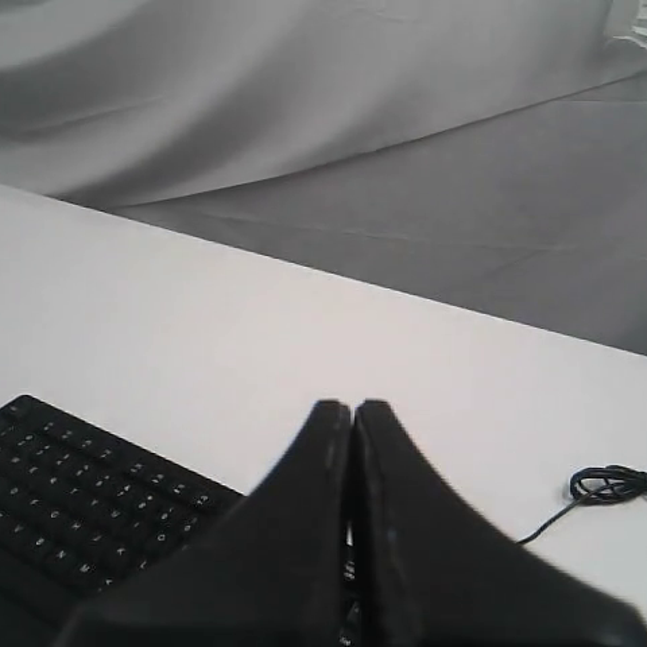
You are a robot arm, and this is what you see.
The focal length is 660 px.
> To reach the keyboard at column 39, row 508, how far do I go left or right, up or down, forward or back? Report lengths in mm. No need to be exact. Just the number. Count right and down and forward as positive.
-191, 201, 254
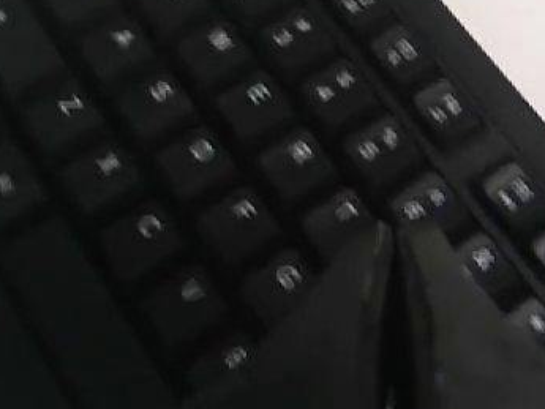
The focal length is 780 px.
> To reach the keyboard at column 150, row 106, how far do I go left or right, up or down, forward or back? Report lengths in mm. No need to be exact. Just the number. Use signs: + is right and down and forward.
-57, -6, 76
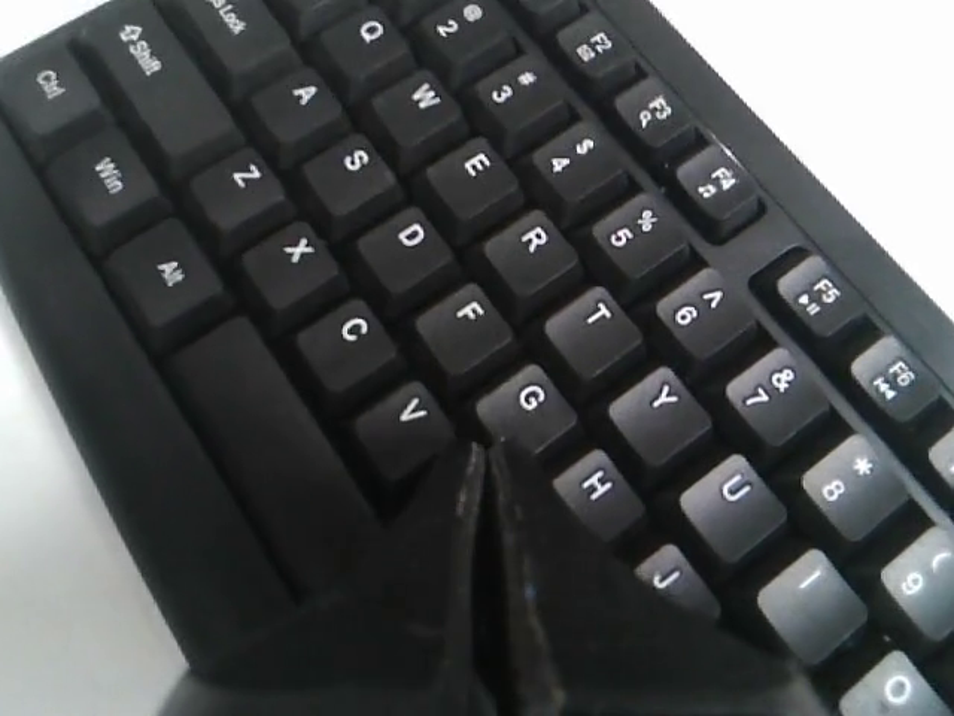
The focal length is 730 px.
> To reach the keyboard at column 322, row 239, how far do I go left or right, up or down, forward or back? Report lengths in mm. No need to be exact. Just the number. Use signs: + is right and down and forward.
-30, -41, 36
